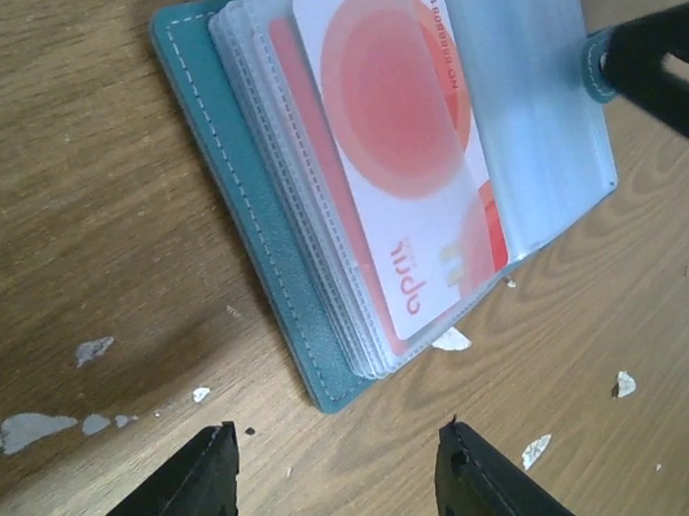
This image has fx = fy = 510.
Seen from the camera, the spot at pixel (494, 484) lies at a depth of 6.8 centimeters.
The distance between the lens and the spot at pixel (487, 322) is 17.6 centimeters.
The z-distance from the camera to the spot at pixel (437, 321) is 13.8 centimeters.
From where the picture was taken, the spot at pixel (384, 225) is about 12.6 centimeters away.
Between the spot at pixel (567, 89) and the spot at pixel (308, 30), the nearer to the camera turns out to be the spot at pixel (308, 30).
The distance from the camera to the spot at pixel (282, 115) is 11.0 centimeters.
